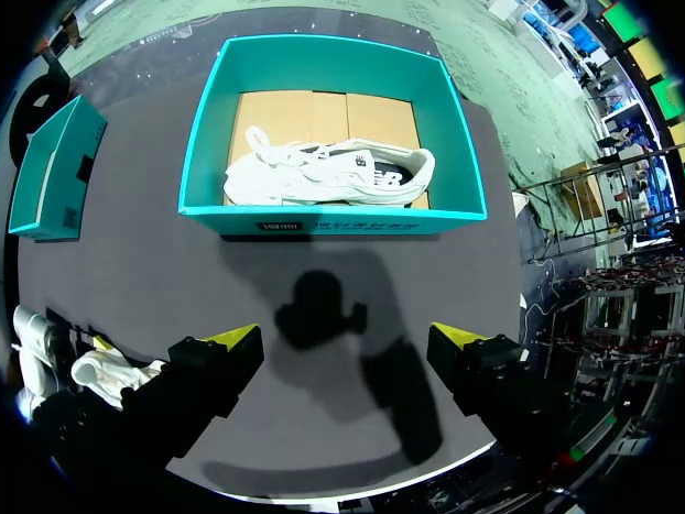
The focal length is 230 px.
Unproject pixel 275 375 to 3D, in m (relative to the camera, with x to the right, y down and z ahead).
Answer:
(-0.107, 0.193, 0.333)

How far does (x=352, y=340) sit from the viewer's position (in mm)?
359

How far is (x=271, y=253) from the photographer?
345 mm

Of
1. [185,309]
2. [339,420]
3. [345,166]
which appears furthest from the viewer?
[339,420]

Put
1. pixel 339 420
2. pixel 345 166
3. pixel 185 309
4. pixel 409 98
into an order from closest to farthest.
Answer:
pixel 345 166
pixel 185 309
pixel 339 420
pixel 409 98

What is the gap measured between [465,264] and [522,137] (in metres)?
2.18

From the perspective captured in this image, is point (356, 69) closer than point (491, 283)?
Yes

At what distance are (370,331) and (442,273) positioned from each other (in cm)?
16.6

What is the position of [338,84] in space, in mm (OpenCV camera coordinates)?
(-8, -323, 352)

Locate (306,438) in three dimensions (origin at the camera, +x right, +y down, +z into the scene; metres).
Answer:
(-0.067, 0.337, 0.331)

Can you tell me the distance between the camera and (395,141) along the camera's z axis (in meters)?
0.39

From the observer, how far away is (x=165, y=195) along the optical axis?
1.031 ft

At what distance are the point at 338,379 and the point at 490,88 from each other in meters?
2.63

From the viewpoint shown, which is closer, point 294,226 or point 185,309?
point 294,226

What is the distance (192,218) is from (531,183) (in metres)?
2.27

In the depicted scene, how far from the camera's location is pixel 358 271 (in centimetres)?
36.8

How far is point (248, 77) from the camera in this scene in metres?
0.30

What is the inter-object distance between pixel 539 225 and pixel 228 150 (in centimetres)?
221.6

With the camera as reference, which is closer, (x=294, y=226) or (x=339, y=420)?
(x=294, y=226)

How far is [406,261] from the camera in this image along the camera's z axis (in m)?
0.39

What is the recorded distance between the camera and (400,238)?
0.39m

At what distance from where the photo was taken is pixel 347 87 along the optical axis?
36.2cm

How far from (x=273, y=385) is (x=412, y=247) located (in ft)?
1.09
